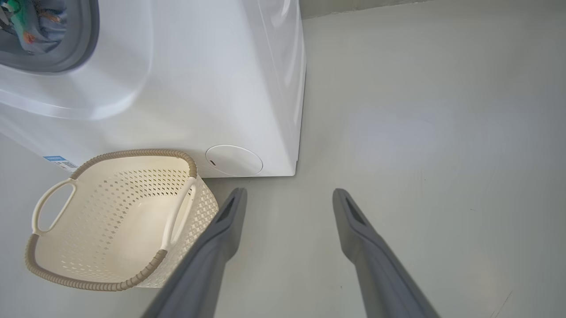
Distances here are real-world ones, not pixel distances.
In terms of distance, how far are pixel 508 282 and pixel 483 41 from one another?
0.60 m

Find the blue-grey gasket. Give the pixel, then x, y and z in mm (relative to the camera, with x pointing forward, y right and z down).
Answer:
[89,44], at (248, -234, -137)

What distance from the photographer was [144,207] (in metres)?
0.50

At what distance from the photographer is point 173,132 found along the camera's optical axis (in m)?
0.35

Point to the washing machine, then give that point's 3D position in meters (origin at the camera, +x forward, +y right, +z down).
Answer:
(199, 88), at (0.268, -0.104, -0.085)

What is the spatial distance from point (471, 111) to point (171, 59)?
1.854 ft

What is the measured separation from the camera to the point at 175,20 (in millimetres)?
200

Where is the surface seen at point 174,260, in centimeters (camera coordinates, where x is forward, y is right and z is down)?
(28.9, -14.7, 14.1)

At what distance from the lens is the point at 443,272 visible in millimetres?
306

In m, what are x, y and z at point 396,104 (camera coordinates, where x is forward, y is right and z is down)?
(0.497, 0.265, -0.122)

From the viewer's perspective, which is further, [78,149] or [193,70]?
[78,149]

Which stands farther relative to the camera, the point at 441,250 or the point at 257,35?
the point at 441,250

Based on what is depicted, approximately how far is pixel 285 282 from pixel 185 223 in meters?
0.18

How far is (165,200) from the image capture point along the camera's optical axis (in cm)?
49.2

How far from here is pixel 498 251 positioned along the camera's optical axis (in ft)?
1.00

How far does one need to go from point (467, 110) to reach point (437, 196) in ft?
0.74

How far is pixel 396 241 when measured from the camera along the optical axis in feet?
1.13

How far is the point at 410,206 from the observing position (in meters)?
0.37

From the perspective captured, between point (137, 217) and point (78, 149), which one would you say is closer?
point (78, 149)
